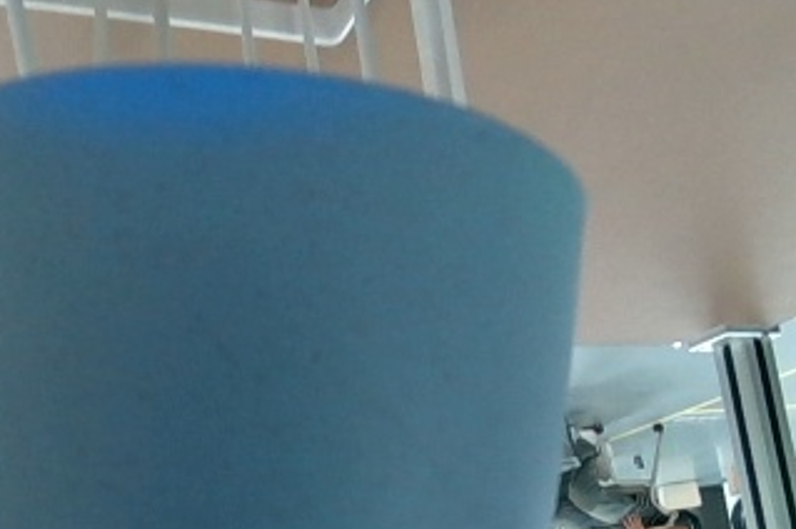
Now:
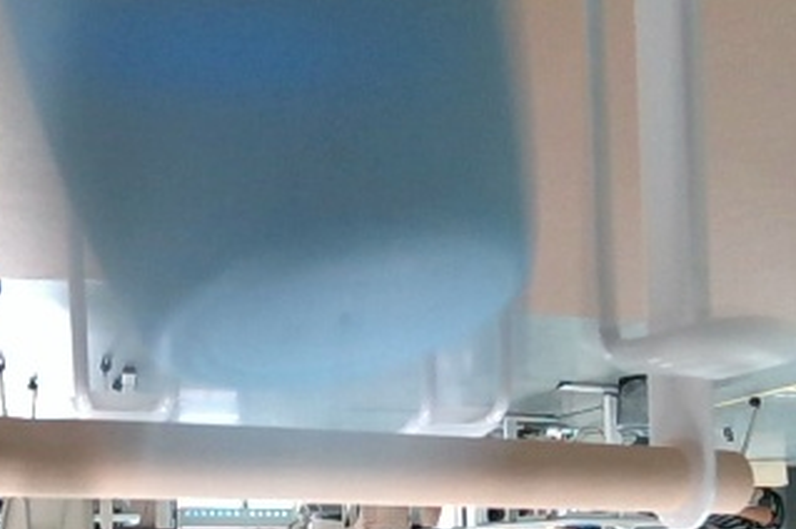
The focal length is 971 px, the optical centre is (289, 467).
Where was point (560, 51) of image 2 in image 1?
hidden
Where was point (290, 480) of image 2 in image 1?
hidden
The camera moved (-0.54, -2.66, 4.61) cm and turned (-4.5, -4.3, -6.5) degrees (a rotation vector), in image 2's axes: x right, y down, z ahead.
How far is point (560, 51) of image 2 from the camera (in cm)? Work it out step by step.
Same point in image 1: hidden, so can't triangulate
Depth by eye ≈ 33.6 cm
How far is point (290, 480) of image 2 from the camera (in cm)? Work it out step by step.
Same point in image 1: hidden, so can't triangulate
Depth by eye ≈ 16.8 cm
